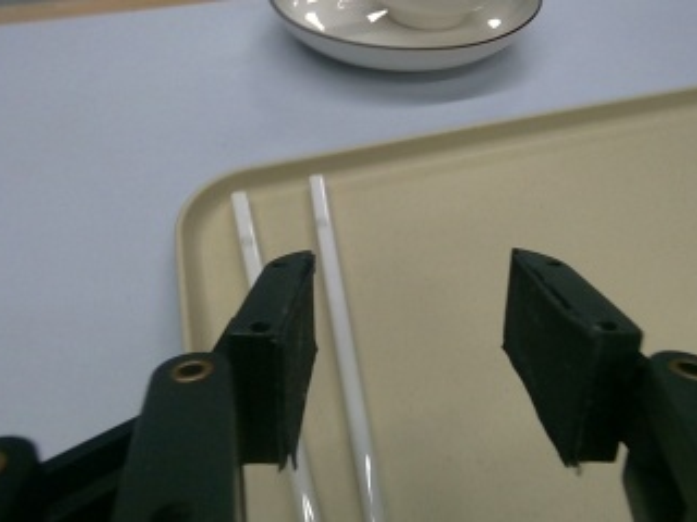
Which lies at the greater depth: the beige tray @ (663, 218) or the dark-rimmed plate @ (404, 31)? dark-rimmed plate
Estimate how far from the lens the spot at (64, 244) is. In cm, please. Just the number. 20.8
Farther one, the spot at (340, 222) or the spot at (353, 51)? spot at (353, 51)
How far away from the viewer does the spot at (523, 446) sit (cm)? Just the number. 14.9
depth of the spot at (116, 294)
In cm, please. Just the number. 19.0
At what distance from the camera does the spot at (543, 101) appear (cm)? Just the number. 27.8
